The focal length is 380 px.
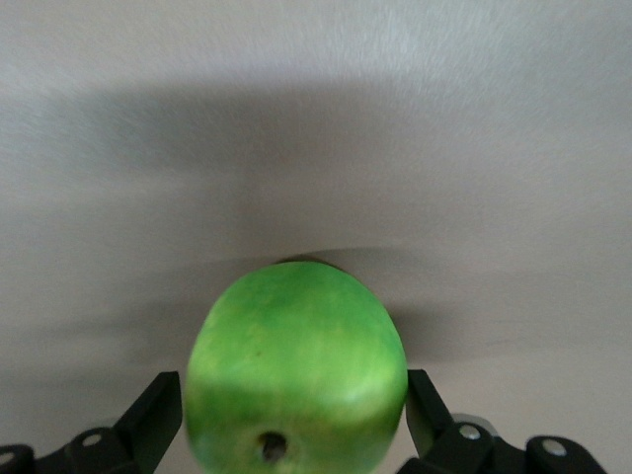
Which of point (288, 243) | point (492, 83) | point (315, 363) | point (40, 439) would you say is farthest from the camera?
point (40, 439)

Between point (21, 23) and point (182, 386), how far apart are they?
0.161 metres

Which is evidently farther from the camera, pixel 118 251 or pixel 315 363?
pixel 118 251

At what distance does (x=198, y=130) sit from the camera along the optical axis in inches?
5.68

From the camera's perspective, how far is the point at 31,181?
0.503 feet

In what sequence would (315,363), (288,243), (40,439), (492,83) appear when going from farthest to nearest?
(40,439) → (288,243) → (492,83) → (315,363)

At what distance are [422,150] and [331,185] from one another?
3.7cm

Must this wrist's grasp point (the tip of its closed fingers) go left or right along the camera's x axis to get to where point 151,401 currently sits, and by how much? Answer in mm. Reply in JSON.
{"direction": "left", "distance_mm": 44}

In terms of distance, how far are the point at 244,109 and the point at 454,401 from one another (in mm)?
167

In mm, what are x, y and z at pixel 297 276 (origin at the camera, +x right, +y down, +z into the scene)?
(-8, 14, 140)

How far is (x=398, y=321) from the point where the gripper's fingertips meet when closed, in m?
0.053

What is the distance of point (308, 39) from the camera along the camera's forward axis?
13.2 centimetres

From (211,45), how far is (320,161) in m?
0.056

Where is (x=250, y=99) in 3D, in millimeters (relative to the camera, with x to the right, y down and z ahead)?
(-25, -51, 140)

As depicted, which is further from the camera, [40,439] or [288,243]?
[40,439]

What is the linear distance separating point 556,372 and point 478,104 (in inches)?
5.21

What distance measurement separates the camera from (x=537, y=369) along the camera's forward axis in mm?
180

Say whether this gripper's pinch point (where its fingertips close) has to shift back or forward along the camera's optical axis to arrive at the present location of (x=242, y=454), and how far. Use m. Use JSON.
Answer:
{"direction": "back", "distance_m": 0.050}

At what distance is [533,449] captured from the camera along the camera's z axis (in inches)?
3.72

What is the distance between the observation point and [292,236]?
0.159 meters

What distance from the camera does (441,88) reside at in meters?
0.137

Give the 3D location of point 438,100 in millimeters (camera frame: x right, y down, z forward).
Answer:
(44, -50, 138)

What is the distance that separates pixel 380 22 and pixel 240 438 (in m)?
0.141

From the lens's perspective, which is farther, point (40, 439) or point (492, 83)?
point (40, 439)

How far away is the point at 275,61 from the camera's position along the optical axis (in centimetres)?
13.5

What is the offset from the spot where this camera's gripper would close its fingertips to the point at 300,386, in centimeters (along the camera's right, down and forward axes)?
(0.6, -1.7, -5.4)

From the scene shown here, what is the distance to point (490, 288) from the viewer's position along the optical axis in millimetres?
165
